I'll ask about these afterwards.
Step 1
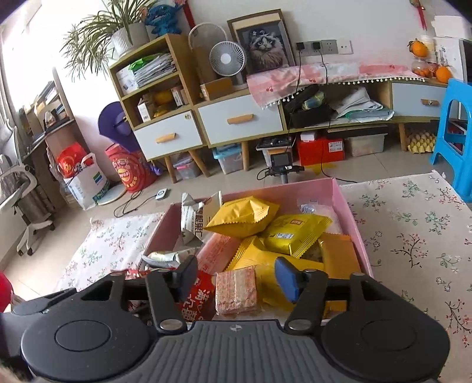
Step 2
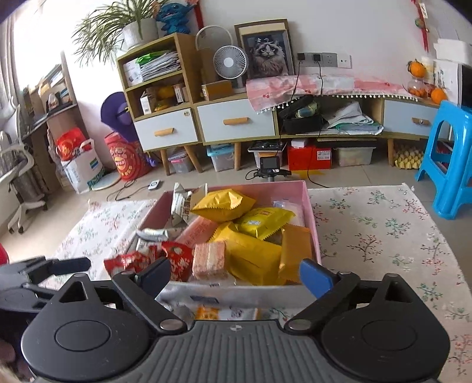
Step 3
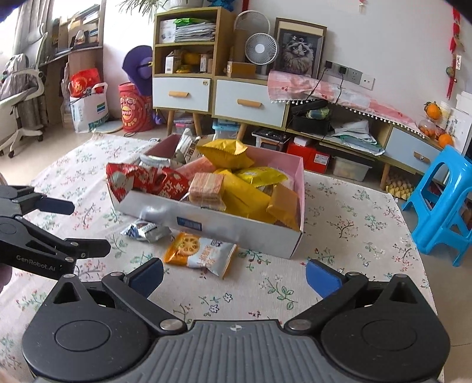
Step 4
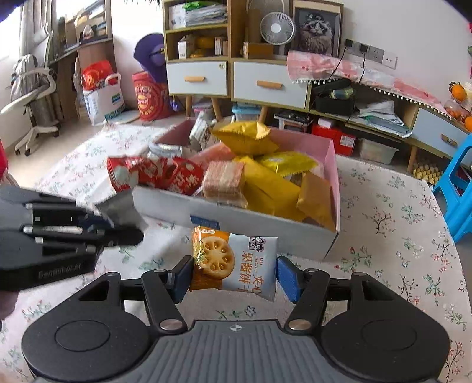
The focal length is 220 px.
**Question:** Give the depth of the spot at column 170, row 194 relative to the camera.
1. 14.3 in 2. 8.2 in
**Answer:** 2

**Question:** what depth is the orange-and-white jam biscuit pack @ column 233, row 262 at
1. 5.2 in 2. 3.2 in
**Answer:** 1

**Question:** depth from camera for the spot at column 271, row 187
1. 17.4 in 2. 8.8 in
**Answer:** 2

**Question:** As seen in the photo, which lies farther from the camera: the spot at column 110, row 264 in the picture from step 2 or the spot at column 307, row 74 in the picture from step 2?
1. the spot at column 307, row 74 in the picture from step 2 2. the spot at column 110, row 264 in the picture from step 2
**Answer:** 1

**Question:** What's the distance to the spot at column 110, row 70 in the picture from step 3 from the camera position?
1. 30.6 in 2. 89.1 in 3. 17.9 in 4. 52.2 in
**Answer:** 4

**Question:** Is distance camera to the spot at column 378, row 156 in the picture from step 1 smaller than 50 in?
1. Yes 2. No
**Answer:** 1

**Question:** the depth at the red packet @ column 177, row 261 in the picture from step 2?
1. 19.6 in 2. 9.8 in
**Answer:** 2

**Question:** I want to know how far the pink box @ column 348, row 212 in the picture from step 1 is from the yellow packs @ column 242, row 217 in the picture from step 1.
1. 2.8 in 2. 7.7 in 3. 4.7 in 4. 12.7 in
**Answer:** 3

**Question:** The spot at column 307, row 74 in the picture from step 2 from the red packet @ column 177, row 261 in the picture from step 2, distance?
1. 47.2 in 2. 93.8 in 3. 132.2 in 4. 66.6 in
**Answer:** 1

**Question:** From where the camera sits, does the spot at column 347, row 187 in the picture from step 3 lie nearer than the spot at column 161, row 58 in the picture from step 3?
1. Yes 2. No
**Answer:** 1

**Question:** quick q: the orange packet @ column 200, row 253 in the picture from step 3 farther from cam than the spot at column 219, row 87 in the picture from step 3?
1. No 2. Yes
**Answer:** 1

